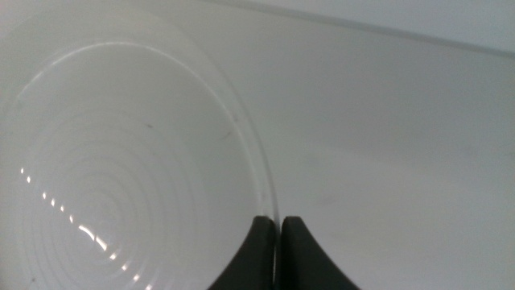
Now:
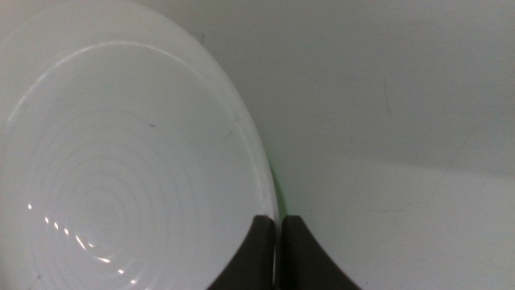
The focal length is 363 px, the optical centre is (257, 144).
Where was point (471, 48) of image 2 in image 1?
[377, 263]
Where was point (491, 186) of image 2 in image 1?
out of view
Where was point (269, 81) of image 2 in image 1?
hidden
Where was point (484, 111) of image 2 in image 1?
out of view
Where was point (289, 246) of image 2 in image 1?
on the gripper
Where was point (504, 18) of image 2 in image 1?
[398, 251]
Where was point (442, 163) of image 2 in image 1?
out of view
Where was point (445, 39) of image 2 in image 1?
[365, 254]
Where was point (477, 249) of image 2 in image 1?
out of view
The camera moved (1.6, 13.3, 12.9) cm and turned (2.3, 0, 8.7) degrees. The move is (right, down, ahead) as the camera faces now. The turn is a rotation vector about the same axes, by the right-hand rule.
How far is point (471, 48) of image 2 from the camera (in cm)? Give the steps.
In image 1: (377, 263)
Lens distortion: small
With the camera's turn undone = (377, 263) rotated by (-2.3, 0, -8.7) degrees = (397, 259)
Shift in y = 259 - 48 = 211 px
Pixels from centre = 259 - 144 = 115 px
Depth = (focal length * move down - pixels from centre * move ahead) / shift = (363 * 13.3 - 115 * 12.9) / 211 = (4827.9 - 1483.5) / 211 = 3344.4 / 211 = 15.9 cm
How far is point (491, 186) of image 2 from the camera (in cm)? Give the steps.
In image 1: out of view, so can't triangulate
Depth ≈ 15.2 cm
